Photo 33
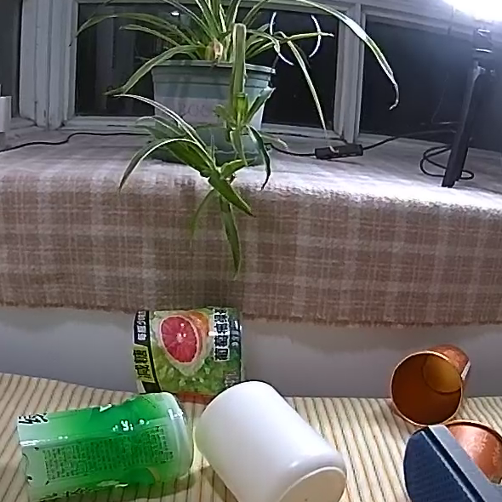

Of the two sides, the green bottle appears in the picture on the left.
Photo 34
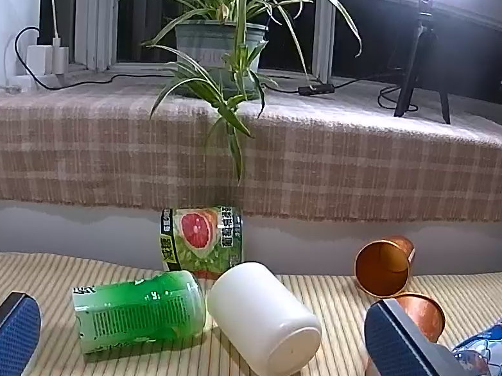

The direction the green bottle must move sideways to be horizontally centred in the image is right.
